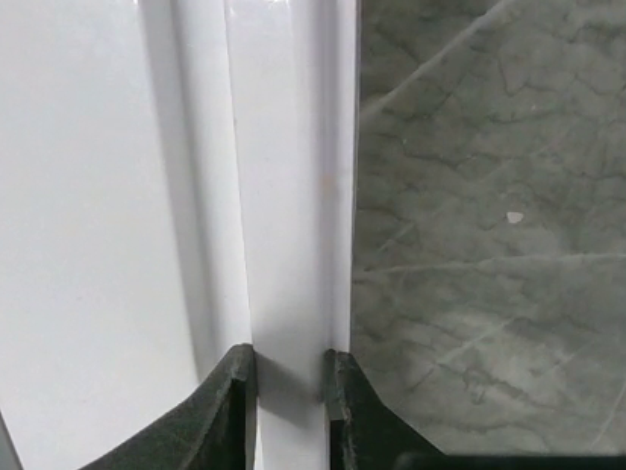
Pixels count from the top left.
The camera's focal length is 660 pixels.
### Estimate how far from the lens the surface at 34,264 is.
The surface at 34,264 sits 168 mm from the camera.

### Any idea how far the surface at 581,299 is from the surface at 149,234?
In the real scene, the surface at 581,299 and the surface at 149,234 are separated by 124 mm, point to point.

### camera to the surface at 410,222 longer than camera to the surface at 149,234? (Y/N)
Y

### Give the depth of the surface at 528,152 relative to the camera.
Along the camera's viewing axis, the surface at 528,152 is 181 mm out.

